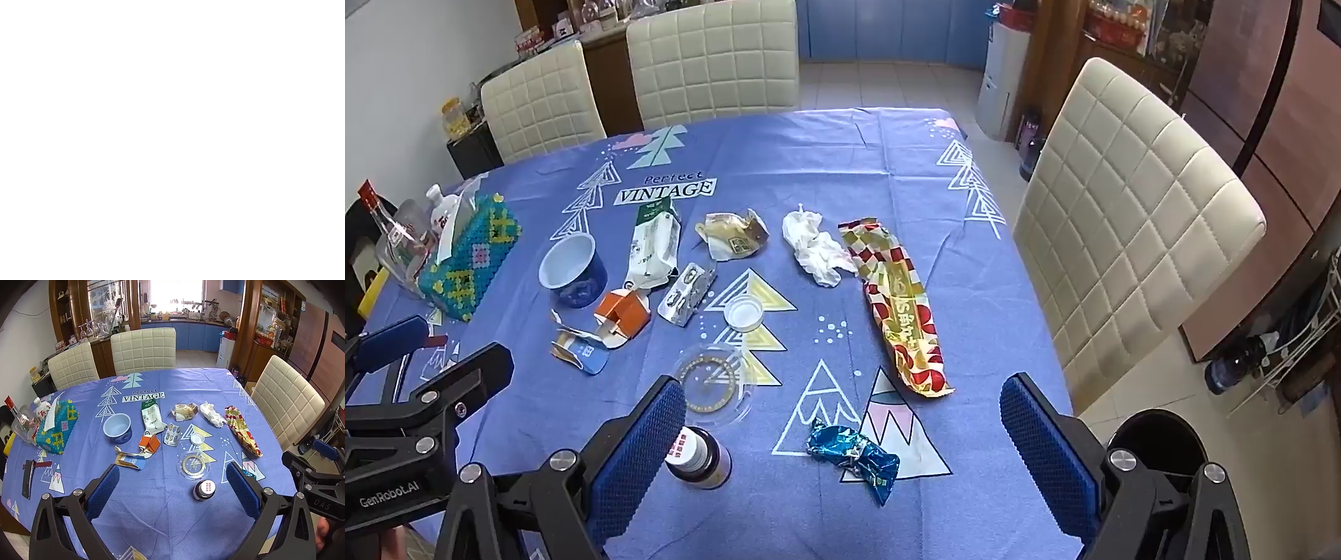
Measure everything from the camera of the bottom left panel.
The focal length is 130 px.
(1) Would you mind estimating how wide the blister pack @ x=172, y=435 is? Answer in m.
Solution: 0.044 m
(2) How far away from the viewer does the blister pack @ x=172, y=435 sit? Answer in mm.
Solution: 393 mm
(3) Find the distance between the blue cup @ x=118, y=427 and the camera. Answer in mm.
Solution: 403 mm
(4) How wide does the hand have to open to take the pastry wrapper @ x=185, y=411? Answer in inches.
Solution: 2.1 in
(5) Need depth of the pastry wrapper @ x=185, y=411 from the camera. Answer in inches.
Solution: 15.9 in
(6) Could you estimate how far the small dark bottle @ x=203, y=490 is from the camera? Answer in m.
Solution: 0.232 m
